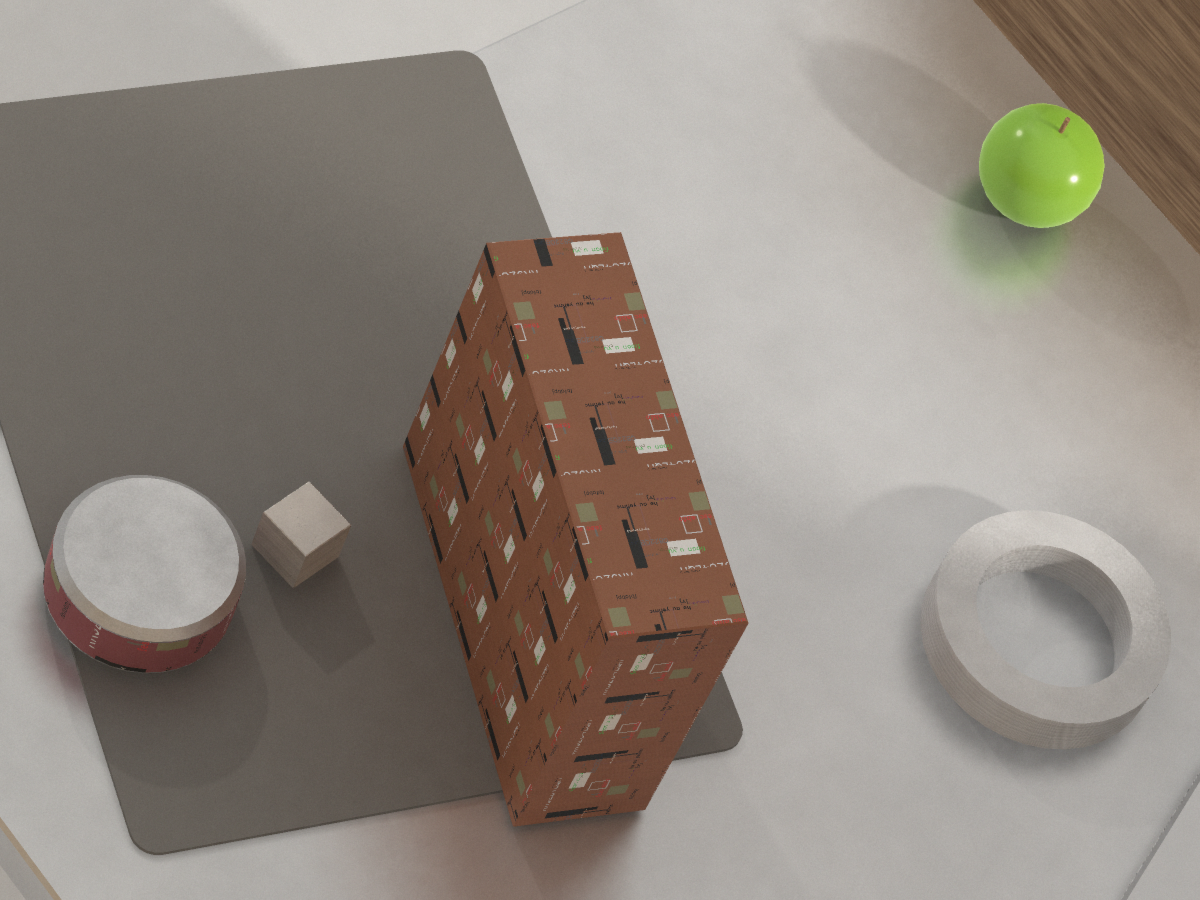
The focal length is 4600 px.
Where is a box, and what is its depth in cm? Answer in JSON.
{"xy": [571, 529], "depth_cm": 190.5}
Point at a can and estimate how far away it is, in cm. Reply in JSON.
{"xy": [144, 574], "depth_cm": 198.7}
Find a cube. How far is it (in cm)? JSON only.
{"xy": [301, 534], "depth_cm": 202.8}
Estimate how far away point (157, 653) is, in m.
1.984
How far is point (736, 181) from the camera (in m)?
2.241
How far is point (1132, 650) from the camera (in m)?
2.119
